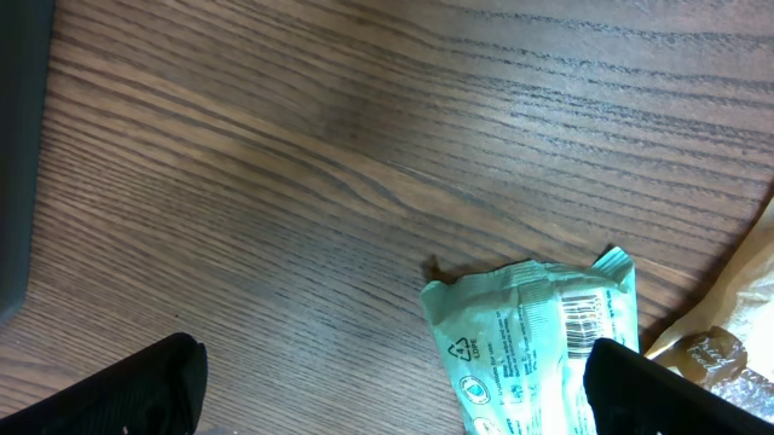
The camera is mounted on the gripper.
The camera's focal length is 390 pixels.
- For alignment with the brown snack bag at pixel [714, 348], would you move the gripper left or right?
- The brown snack bag at pixel [714, 348]? right.
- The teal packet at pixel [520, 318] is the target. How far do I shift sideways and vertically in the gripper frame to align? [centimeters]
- To line the gripper up with the teal packet at pixel [520, 318] in its own frame, it should move 5.0 cm to the right and 2.6 cm down.
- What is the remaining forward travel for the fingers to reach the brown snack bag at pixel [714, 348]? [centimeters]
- 3.7 cm along the approach axis.
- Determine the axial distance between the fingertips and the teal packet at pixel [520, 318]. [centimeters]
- Around 4.4 cm forward.
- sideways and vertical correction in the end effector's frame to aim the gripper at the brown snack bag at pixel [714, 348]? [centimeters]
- The gripper should go 12.1 cm to the right and 3.4 cm down.
